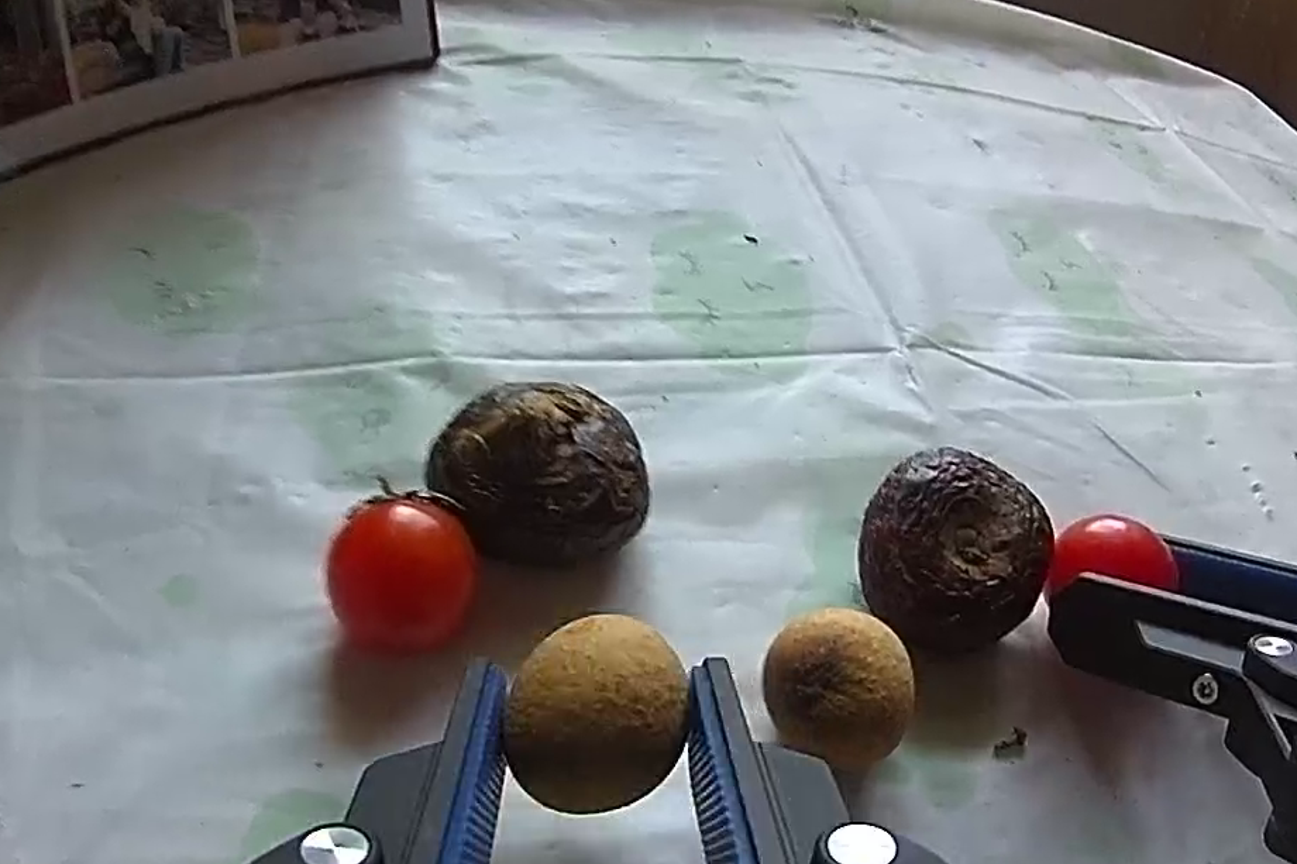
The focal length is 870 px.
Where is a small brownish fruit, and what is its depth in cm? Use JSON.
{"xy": [595, 706], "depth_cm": 11.1}
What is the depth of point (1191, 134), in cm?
37.2
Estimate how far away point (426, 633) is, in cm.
14.3
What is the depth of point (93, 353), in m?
0.198
